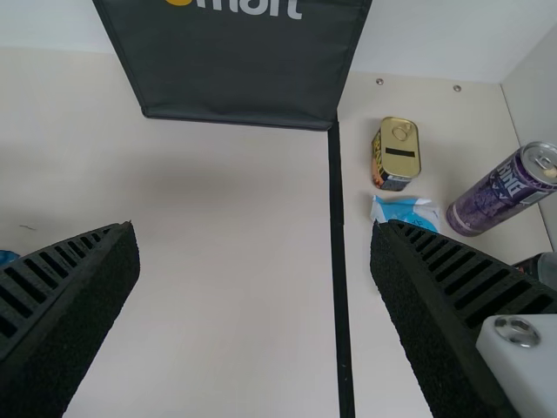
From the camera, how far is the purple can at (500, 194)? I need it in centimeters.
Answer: 38.9 centimeters.
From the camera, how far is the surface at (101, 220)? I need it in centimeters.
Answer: 45.2 centimeters.
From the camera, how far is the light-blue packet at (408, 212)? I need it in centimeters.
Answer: 44.1 centimeters.
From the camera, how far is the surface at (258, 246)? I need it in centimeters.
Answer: 45.1 centimeters.
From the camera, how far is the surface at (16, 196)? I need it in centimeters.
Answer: 45.7 centimeters.
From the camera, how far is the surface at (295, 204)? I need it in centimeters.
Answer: 48.1 centimeters.
